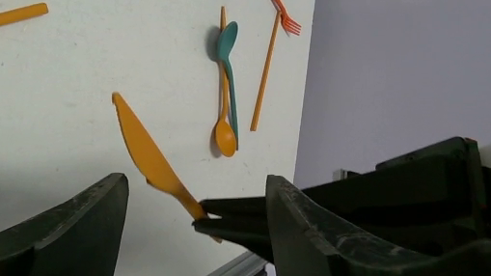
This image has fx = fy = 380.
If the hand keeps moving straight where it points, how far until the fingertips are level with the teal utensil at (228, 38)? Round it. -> 28 cm or so.
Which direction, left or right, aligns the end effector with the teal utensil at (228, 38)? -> Right, I think.
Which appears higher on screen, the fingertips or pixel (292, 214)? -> The fingertips are higher in the photo.
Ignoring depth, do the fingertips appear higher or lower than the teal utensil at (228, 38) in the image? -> In the image, the fingertips appear lower than the teal utensil at (228, 38).
